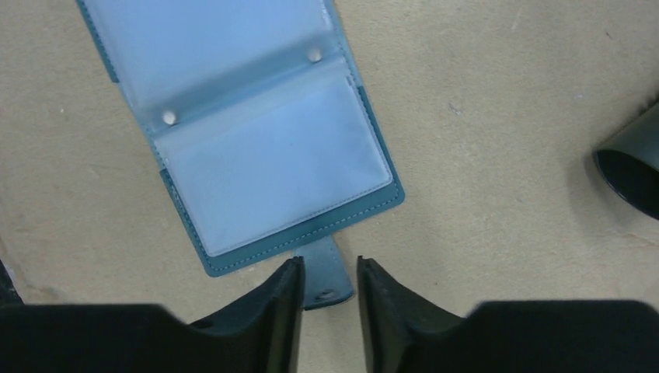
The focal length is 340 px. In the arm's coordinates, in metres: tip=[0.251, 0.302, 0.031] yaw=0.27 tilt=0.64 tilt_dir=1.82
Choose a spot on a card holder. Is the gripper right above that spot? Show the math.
Card holder: at (234, 74)
Going straight down, the gripper lands at: (329, 260)
Gap right in the picture ≈ -0.042 m
Gap up in the picture ≈ 0.087 m
Picture right, in the arm's axes = (cos(yaw), sin(yaw)) = (cos(0.27), sin(0.27)) = (0.964, 0.267)
Picture up, in the arm's axes = (-sin(yaw), cos(yaw)) = (-0.267, 0.964)
Move = gap right * picture right + gap up * picture up = -0.042 * (0.964, 0.267) + 0.087 * (-0.267, 0.964) = (-0.064, 0.073) m
Goal = tip + move = (0.251, 0.302) + (-0.064, 0.073) = (0.187, 0.375) m
Distance to move = sqrt((-0.064)^2 + 0.073^2) = 0.097 m
Lined up (within 0.02 m)? 0.097 >= 0.02, so no
